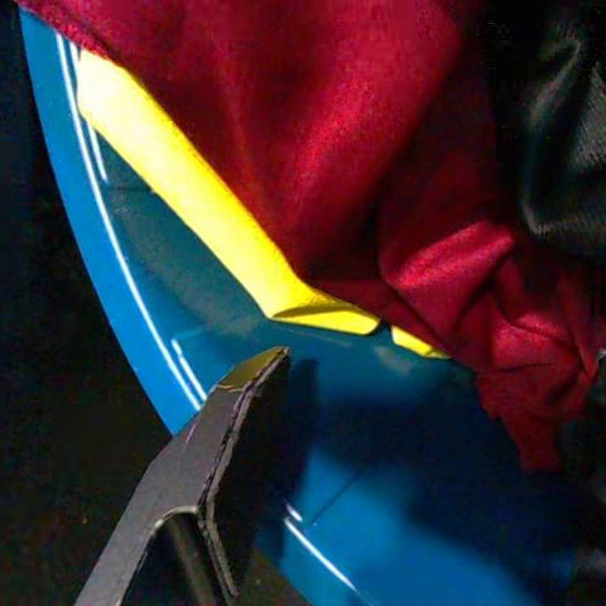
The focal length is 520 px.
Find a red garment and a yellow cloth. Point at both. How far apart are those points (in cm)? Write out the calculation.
Red garment: at (340, 114), depth: about 8.2 cm
Yellow cloth: at (115, 104), depth: about 11.4 cm
Gap across the image: about 5.4 cm
Depth gap = 11.4 - 8.2 = 3.2 cm
Distance = sqrt(gap across the image^2 + depth gap^2) = sqrt(5.4^2 + 3.2^2) = 6.3 cm
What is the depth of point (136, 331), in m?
0.113
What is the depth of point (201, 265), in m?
0.125
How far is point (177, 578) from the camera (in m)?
0.070
